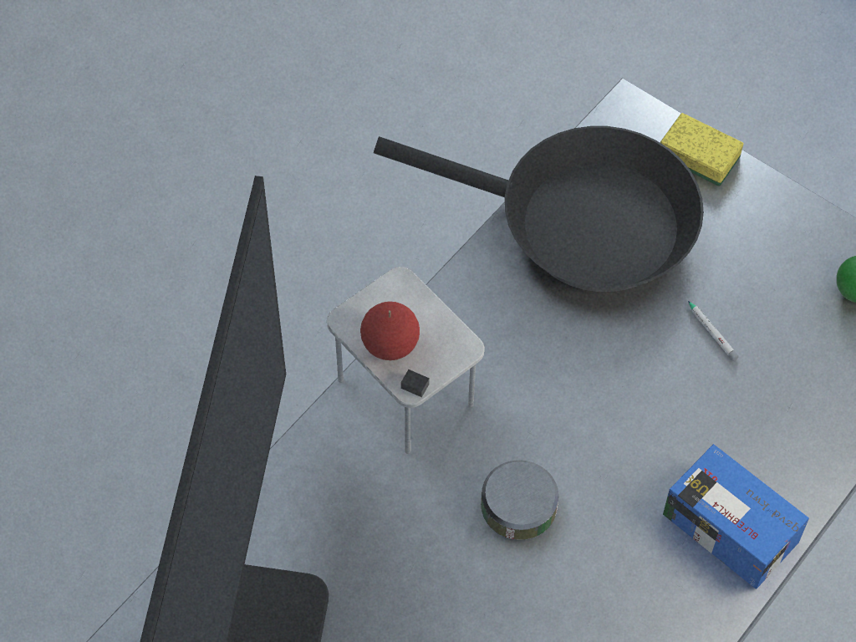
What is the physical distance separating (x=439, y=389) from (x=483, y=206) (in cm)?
116.6

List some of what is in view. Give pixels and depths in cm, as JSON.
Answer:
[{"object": "pan", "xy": [589, 204], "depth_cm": 227.5}, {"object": "pen", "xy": [714, 332], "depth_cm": 217.4}]

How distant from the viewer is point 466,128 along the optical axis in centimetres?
321.3

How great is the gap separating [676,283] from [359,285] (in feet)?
3.013

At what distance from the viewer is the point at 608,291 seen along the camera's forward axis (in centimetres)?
220.5

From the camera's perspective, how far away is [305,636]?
1.969 metres

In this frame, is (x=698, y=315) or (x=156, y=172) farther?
(x=156, y=172)

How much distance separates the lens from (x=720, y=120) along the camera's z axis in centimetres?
322.5

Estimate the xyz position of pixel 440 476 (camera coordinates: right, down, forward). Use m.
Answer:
(0.014, 0.176, 2.081)

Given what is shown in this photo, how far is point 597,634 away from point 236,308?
1.943 ft

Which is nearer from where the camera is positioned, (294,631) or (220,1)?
(294,631)

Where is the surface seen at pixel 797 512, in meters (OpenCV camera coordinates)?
(0.398, 0.207, 1.990)

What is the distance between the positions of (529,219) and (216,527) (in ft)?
2.347

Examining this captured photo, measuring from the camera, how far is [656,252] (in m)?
2.238

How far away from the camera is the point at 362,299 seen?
2.051m

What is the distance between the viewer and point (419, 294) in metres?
2.055

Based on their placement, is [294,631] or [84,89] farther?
[84,89]

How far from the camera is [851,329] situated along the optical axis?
7.176ft
